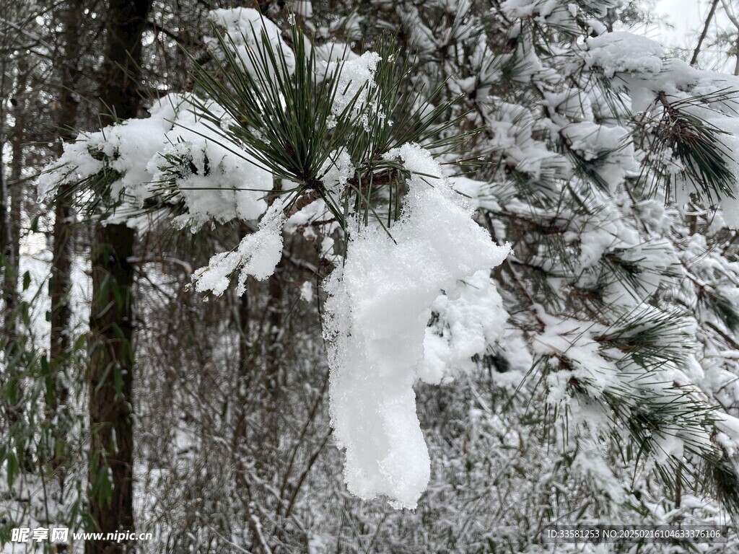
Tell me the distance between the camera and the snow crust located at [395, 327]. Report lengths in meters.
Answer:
0.287 m
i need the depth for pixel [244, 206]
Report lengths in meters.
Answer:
0.400 m
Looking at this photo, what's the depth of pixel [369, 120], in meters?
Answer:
0.318 m
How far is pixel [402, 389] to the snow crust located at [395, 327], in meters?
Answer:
0.041 m
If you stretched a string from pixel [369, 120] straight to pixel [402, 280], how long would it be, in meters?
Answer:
0.109 m
